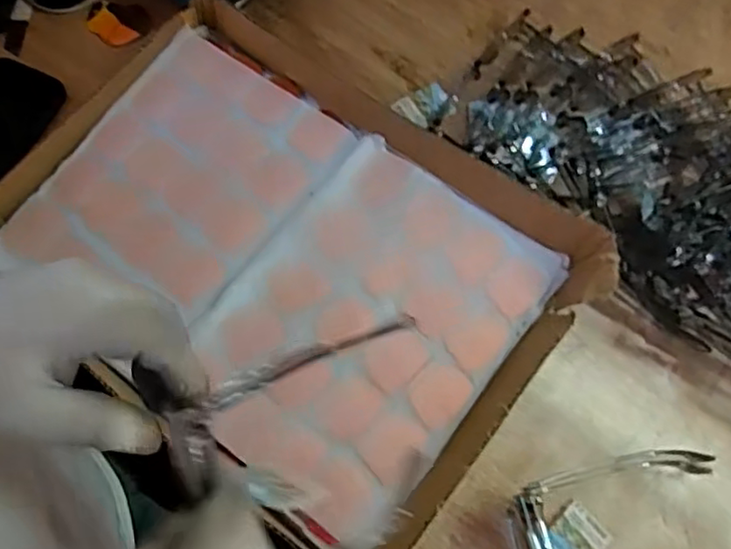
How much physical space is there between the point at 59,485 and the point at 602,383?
1.332 ft

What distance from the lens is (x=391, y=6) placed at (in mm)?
625

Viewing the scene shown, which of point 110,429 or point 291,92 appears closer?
point 110,429

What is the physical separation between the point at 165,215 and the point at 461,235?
0.805 ft

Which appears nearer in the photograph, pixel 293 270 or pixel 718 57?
pixel 293 270

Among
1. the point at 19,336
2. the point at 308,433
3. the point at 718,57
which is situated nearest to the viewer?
the point at 19,336

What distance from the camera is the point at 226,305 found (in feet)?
1.66

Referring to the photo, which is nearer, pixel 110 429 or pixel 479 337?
pixel 110 429

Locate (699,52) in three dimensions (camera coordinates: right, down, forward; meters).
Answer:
(0.308, -0.208, 0.648)

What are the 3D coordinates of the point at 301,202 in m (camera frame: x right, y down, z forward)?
(-0.057, -0.061, 0.543)

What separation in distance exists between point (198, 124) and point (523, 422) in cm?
36.6

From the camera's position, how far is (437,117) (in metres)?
0.58

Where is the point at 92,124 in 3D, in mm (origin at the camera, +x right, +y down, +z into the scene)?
(-237, -129, 526)

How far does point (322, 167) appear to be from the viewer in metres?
0.56

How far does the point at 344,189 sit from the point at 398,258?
79 mm

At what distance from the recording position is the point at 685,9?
2.165ft

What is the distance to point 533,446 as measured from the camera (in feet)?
1.67

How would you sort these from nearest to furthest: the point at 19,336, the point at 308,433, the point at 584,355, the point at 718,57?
the point at 19,336, the point at 308,433, the point at 584,355, the point at 718,57

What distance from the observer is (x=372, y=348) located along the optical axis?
19.84 inches

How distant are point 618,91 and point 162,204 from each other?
1.307 feet

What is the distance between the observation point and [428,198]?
0.55m

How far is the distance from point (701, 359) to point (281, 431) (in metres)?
0.33

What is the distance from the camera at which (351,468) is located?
1.499ft
